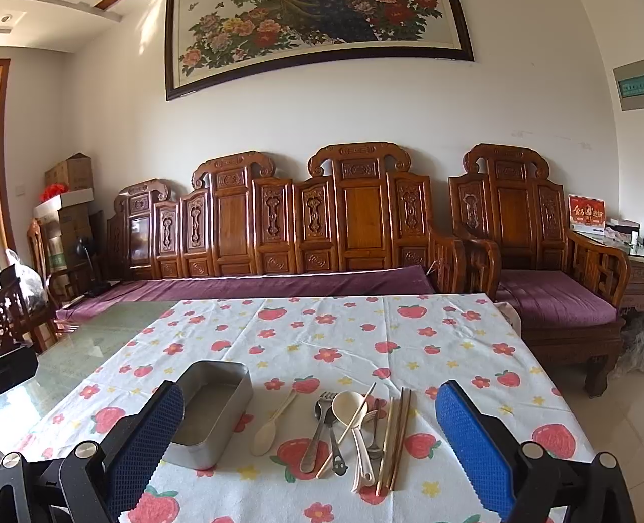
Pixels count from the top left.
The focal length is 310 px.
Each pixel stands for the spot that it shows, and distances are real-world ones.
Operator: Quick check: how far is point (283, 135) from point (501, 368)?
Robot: About 152 cm.
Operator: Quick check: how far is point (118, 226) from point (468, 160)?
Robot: About 222 cm.
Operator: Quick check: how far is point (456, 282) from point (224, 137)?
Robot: About 145 cm.
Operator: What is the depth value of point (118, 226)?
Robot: Around 183 cm.
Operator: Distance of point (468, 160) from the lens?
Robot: Approximately 142 cm.
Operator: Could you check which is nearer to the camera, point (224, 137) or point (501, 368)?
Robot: Point (501, 368), by the look of it.
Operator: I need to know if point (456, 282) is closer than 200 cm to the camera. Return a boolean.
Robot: True
